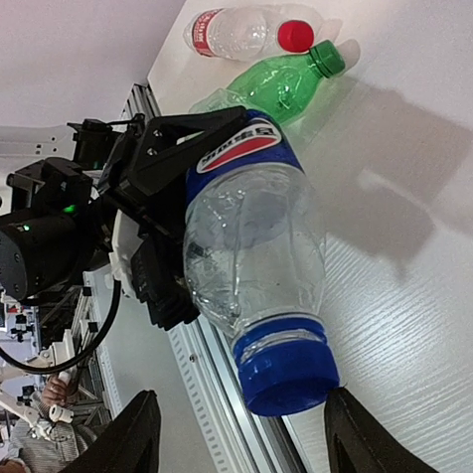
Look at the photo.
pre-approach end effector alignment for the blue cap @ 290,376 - 1.3 cm to the right and 1.5 cm up
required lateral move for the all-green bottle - right
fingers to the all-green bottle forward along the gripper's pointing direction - 24.6 cm
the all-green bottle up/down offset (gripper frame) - 8.8 cm up
